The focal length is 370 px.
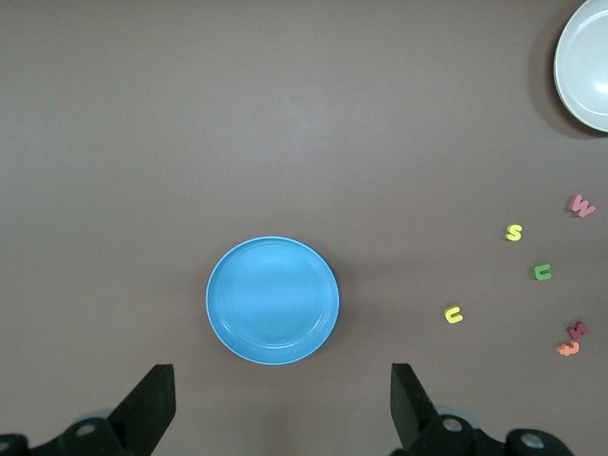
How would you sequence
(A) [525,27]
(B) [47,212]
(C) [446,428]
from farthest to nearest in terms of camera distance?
(B) [47,212], (A) [525,27], (C) [446,428]

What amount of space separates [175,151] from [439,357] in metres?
0.516

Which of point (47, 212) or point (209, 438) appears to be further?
point (209, 438)

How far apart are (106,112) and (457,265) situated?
570 millimetres

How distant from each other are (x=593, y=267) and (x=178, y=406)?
0.690 meters

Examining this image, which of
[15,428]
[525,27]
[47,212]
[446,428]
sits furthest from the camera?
[15,428]

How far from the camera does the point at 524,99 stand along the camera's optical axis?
1.739ft

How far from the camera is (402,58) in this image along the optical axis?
52.3 centimetres

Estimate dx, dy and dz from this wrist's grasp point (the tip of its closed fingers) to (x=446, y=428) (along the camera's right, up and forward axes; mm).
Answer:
(49, 7, -63)

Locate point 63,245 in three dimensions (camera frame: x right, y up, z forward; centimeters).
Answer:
(-37.3, -2.0, 55.9)

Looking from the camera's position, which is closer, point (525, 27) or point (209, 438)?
point (525, 27)

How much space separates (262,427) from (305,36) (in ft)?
1.990

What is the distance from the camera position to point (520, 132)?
0.536m

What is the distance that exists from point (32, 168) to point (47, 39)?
0.185 meters

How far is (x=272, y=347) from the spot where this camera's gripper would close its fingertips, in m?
0.425

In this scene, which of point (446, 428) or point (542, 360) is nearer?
point (446, 428)

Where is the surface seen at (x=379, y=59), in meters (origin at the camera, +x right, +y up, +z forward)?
(0.104, 0.247, 0.523)

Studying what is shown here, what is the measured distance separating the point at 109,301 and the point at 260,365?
0.256 meters

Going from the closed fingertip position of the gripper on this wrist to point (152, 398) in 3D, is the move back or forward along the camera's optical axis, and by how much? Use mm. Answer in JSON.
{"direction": "back", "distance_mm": 35}

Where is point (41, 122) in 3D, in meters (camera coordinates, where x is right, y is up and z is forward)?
(-0.389, 0.162, 0.534)

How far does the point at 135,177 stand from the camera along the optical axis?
21.45 inches

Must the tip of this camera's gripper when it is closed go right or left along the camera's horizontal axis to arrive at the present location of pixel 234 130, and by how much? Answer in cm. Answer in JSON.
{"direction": "left", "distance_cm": 9.6}

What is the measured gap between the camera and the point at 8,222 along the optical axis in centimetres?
55.4

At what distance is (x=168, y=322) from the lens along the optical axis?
575 millimetres

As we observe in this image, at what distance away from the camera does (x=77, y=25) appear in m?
0.517

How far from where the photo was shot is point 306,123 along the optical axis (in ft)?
1.754

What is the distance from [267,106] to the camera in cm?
53.2
